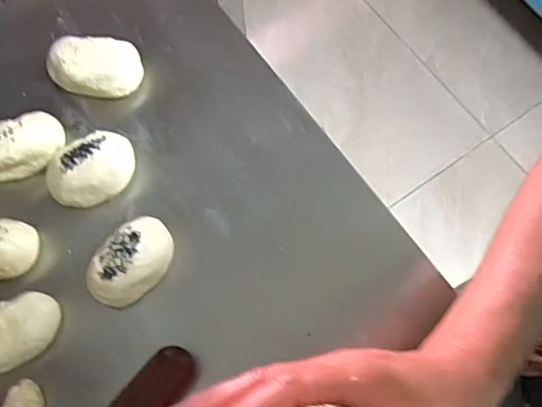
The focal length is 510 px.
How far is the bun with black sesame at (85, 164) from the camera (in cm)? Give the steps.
Opposite edges: (46, 170), (135, 170)
Physical span ≈ 8.7 cm
Span in the image = 135 - 46 = 89 px
Distance = focal length · physical span / span in the image = 510 · 8.7 / 89 = 49.9 cm
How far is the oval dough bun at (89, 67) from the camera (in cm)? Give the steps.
Opposite edges: (45, 66), (144, 69)
Physical span ≈ 10.3 cm
Span in the image = √((144 - 45)² + (69 - 66)²) = 99 px
Distance = focal length · physical span / span in the image = 510 · 10.3 / 99 = 53.1 cm
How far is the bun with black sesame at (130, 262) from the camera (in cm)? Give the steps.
Opposite edges: (166, 226), (94, 298)
Physical span ≈ 9.5 cm
Span in the image = √((166 - 94)² + (298 - 226)²) = 102 px
Distance = focal length · physical span / span in the image = 510 · 9.5 / 102 = 47.5 cm
